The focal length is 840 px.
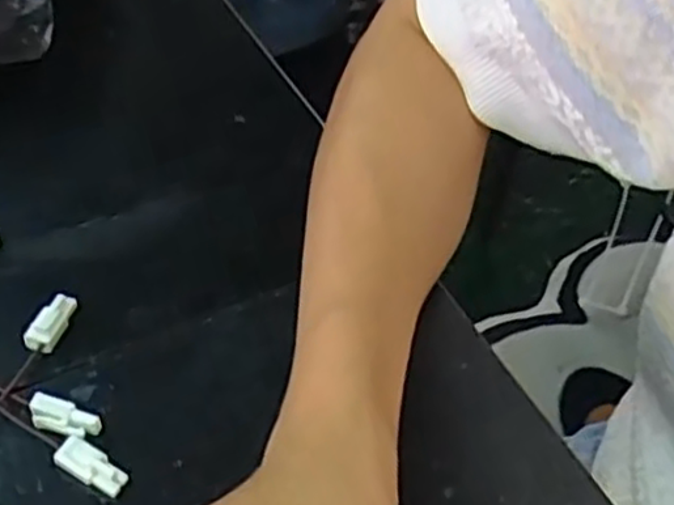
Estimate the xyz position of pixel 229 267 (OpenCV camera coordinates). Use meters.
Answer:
(-0.045, 0.006, 0.350)

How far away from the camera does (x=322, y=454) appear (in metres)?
0.23

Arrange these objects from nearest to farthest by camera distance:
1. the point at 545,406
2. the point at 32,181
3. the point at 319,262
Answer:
the point at 319,262
the point at 32,181
the point at 545,406

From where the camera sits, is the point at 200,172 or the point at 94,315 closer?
the point at 94,315

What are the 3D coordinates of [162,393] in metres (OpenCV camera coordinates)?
(-0.065, 0.053, 0.312)

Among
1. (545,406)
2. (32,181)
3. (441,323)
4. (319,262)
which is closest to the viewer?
(319,262)

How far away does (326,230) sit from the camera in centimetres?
31.4

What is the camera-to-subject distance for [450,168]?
34.8 cm

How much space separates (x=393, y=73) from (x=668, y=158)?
111 mm

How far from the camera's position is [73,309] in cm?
32.8

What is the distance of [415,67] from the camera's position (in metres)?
0.36

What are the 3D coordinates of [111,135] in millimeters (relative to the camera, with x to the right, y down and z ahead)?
(-117, -61, 432)

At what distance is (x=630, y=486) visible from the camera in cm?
39.6

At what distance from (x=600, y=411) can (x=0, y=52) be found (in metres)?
0.46

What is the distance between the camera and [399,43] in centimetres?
35.9

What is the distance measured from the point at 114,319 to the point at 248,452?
78 mm

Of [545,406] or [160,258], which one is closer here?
[160,258]

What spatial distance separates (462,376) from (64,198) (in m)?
0.19

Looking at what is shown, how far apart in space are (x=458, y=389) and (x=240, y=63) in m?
0.23

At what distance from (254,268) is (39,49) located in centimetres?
18.4

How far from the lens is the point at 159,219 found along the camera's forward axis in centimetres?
36.6

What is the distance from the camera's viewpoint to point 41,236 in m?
0.35

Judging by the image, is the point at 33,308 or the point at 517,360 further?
the point at 517,360
